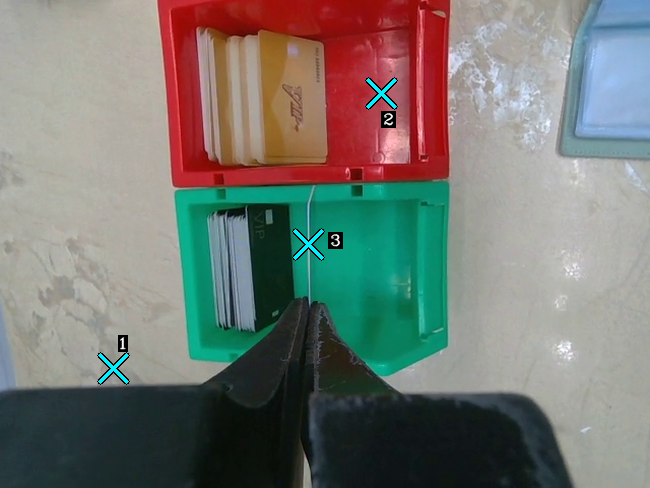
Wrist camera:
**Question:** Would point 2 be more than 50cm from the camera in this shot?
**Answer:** no

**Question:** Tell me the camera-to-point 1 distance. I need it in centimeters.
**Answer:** roughly 39.8cm

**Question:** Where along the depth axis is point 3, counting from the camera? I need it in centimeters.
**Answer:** roughly 32.8cm

